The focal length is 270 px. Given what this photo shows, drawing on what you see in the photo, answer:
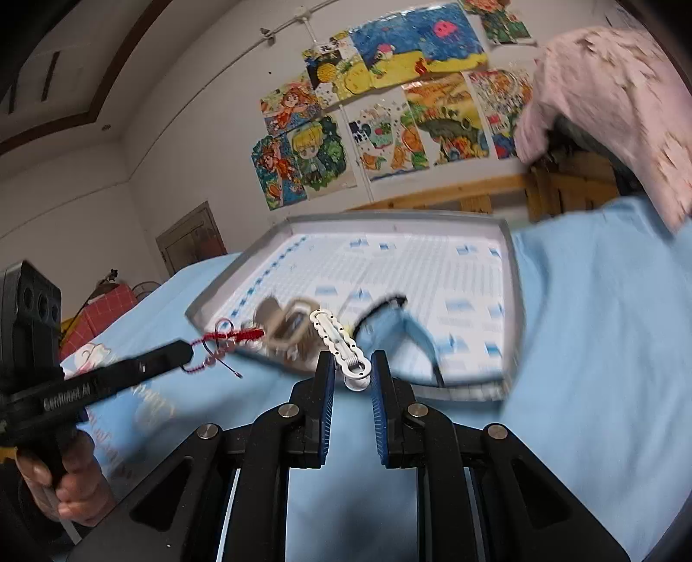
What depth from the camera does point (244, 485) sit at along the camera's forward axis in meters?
0.048

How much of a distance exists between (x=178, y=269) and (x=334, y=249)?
209.4cm

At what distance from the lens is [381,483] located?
121mm

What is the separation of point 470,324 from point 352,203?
1.014 meters

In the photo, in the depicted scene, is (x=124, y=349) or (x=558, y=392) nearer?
(x=558, y=392)

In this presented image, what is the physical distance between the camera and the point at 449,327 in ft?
0.700

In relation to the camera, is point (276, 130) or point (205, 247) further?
point (205, 247)

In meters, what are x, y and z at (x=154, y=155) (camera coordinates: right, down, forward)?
(-1.525, -1.075, 1.475)

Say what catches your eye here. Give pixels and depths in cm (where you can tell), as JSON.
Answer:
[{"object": "light-blue sheet", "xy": [597, 346]}, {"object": "white wavy hair clip", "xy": [342, 348], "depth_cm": 13.7}]

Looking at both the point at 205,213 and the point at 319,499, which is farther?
the point at 205,213

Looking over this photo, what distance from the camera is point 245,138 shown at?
116.1 centimetres

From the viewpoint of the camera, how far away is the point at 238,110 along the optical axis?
1091 millimetres

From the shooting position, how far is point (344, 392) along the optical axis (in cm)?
20.0

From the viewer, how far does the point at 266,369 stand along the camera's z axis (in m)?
0.231

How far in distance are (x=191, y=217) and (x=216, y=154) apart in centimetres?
52.7

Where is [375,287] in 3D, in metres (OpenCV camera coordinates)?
(0.029, -0.005, 0.281)

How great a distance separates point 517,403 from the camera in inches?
4.91

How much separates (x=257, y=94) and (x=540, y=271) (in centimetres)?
142.6
